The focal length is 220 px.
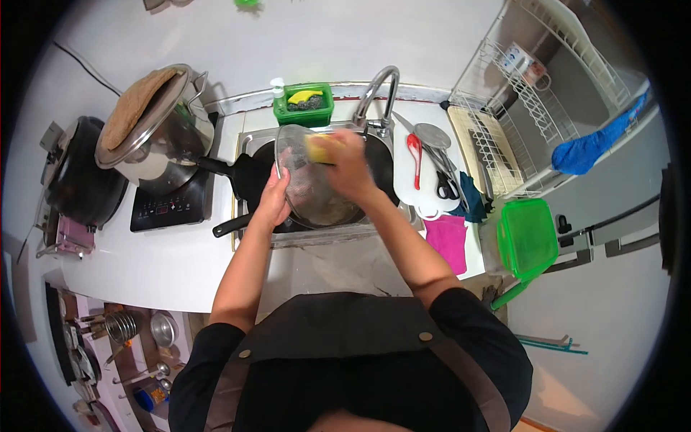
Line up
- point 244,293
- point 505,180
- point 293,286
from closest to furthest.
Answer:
point 244,293 → point 293,286 → point 505,180

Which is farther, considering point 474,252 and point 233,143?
point 233,143

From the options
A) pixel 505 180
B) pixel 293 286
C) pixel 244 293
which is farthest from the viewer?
pixel 505 180

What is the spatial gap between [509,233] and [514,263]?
68mm

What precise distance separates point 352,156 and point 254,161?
1.058 ft

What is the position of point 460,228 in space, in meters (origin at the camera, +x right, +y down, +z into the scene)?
(0.319, 0.028, 0.517)

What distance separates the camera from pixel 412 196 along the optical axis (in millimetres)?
539

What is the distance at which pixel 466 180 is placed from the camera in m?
0.55

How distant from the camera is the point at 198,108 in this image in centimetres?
38.4

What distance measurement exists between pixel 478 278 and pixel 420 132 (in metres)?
1.30

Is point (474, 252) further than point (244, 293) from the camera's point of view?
Yes

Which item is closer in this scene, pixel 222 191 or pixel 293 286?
pixel 293 286

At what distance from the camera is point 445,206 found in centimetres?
52.6

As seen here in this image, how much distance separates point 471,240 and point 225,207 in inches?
25.59

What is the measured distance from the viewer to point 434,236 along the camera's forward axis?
1.670ft

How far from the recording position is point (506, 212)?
39.1 centimetres

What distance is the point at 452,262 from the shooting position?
1.602 ft

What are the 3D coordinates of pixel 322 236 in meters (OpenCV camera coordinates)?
(-0.038, 0.043, 0.503)

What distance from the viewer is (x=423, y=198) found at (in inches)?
21.02

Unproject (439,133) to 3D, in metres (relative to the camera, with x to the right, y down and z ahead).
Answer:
(0.298, -0.252, 0.574)

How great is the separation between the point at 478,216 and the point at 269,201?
54.3 centimetres

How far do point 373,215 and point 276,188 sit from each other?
0.18m

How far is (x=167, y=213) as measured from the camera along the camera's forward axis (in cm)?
42.4
